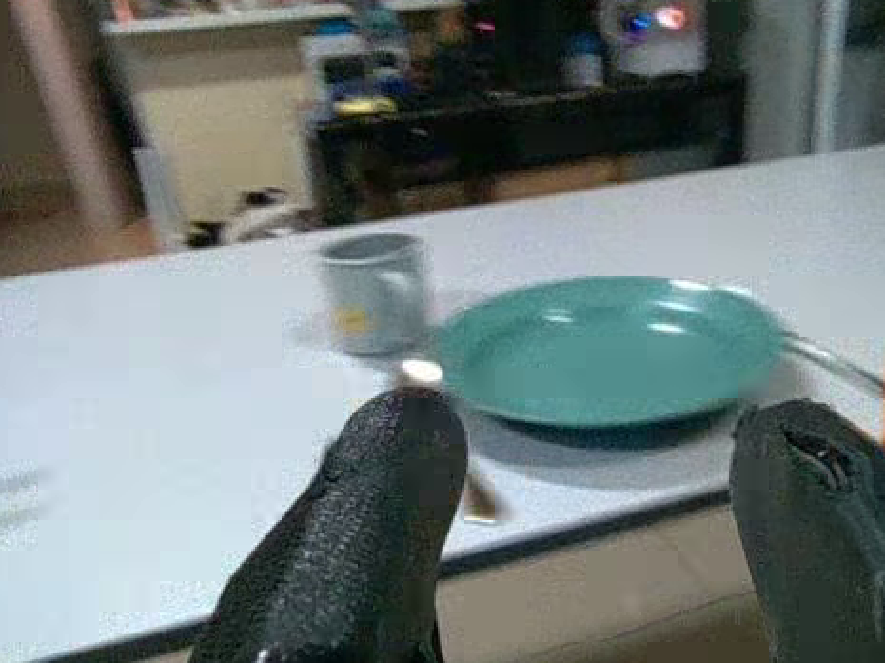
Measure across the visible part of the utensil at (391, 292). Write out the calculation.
Physical size ≈ 7.2 cm
Edge pixels: (329, 298), (425, 290)
Size in pixels = sqrt((425 - 329)^2 + (298 - 290)^2) = 96 px
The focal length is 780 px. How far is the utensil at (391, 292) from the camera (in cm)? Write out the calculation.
Depth = focal length * physical size / size in pixels = 780 * 7.2 / 96 = 58.5 cm
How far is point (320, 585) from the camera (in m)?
0.062
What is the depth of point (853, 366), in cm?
49.3
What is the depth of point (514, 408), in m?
0.462
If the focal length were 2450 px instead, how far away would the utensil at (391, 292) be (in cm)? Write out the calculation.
Depth = focal length * physical size / size in pixels = 2450 * 7.2 / 96 = 183.8 cm
